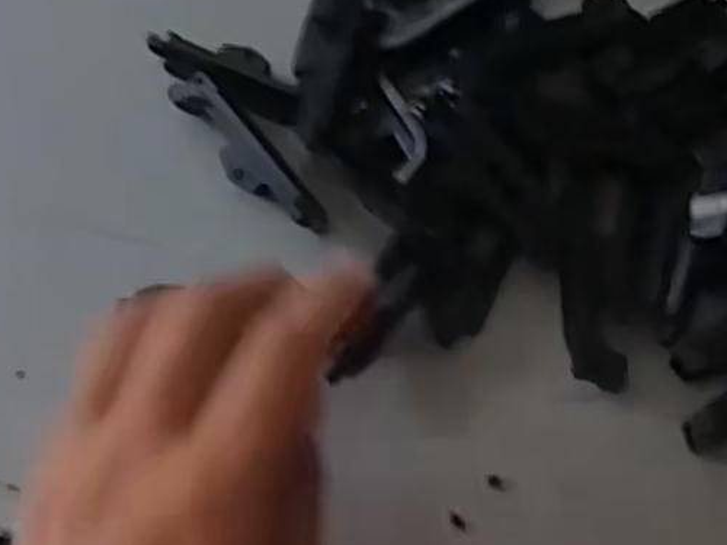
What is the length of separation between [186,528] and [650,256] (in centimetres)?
17.3

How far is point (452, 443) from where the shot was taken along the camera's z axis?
32.7 centimetres

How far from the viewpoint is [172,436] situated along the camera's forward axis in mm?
237

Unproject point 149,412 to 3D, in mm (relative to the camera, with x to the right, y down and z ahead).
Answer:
(-48, 31, 243)

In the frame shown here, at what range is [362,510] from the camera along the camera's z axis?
318 millimetres

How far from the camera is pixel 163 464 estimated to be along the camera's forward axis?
0.769ft

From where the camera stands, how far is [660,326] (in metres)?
0.330

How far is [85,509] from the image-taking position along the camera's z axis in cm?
24.2

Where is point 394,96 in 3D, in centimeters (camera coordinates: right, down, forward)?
(1.1, -6.0, 34.7)

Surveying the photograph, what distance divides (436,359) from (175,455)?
0.124m

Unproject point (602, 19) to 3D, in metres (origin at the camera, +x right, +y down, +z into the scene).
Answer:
(0.088, -0.092, 0.366)

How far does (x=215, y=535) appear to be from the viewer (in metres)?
0.233

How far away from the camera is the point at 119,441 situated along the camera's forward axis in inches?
9.57

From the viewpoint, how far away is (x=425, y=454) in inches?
12.82

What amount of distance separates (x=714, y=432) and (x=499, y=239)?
89 millimetres

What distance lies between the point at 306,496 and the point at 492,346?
0.337 ft
